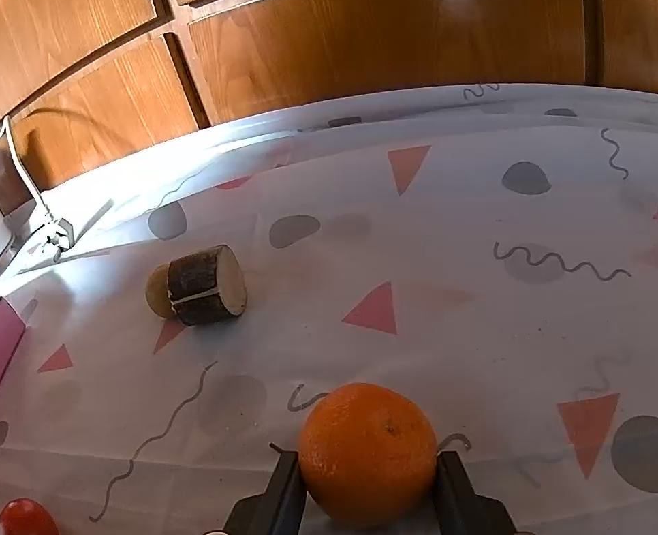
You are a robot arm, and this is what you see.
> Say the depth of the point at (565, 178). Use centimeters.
Roughly 22.3cm.
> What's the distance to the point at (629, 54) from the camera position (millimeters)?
Roughly 292mm.
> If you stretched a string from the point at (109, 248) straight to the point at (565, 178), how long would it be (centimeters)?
Roughly 31.4cm.
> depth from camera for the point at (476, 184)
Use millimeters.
Roughly 235mm.
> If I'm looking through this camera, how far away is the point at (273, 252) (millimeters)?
Roughly 230mm.
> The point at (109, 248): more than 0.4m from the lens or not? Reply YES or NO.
NO.
